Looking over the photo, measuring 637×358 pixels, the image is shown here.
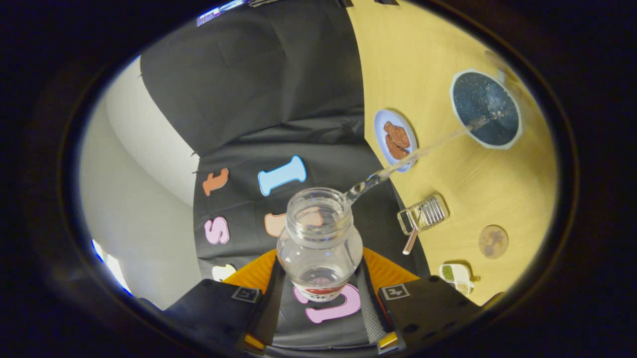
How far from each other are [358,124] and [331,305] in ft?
3.557

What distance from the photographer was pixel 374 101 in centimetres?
43.8

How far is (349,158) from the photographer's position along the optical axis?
805 mm

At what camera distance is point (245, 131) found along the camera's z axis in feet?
3.257

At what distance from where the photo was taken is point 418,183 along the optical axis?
391 mm

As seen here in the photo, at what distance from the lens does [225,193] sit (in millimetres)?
957

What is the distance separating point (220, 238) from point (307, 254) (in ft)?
3.283

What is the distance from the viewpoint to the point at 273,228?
0.758m

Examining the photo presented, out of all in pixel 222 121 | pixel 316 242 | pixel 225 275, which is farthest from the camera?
pixel 222 121

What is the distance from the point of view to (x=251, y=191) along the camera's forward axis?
909 mm

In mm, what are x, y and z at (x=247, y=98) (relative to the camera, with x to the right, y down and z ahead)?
(-436, -573, 739)

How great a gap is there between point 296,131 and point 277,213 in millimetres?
579

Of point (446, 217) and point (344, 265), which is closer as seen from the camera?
point (344, 265)

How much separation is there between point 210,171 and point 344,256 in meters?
1.401

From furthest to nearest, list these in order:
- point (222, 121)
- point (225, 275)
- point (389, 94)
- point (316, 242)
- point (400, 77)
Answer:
point (222, 121) > point (225, 275) > point (389, 94) > point (400, 77) > point (316, 242)

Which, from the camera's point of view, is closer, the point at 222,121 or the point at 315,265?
the point at 315,265

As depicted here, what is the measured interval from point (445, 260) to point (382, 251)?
1.021 feet

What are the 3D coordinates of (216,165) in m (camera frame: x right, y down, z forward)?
(-0.871, -0.183, 1.114)

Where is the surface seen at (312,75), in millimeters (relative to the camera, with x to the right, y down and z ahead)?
(-58, -650, 659)

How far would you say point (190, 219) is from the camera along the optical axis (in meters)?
2.041

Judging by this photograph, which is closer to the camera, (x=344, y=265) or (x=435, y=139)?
(x=344, y=265)

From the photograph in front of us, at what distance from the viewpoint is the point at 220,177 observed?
3.399 ft

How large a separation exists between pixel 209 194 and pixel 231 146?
0.446 metres
